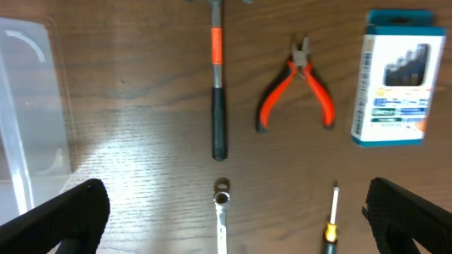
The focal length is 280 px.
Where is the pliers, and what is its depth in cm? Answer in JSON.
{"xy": [299, 67], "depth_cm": 29.1}
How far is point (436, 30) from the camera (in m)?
0.28
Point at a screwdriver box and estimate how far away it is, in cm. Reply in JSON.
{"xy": [403, 41], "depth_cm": 28.1}
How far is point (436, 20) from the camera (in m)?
0.30
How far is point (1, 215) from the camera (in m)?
0.29
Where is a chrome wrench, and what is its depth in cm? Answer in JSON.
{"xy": [222, 197], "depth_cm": 31.3}
